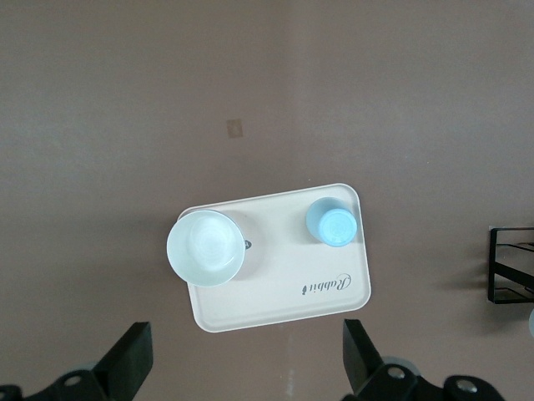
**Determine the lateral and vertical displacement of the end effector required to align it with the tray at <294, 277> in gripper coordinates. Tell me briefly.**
Go 5.2 cm right and 9.8 cm down.

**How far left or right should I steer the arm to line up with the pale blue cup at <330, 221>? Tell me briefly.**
Estimate: 9.6 cm right.

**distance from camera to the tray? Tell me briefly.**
It's about 55.5 cm away.

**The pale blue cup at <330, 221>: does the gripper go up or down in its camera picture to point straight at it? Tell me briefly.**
Up, in the image.

